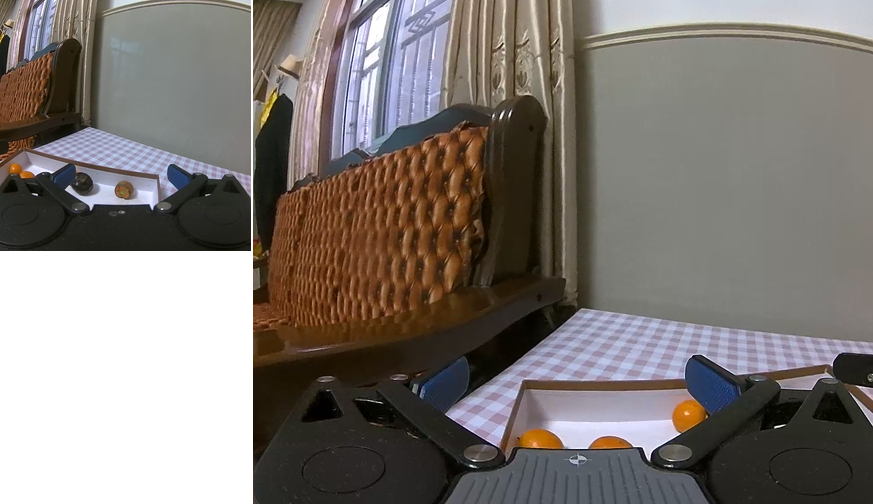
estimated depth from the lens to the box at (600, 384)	27.1 cm.
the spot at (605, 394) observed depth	27.0 cm.
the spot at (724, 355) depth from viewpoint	39.9 cm.
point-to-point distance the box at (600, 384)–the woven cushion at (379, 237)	57.1 cm.
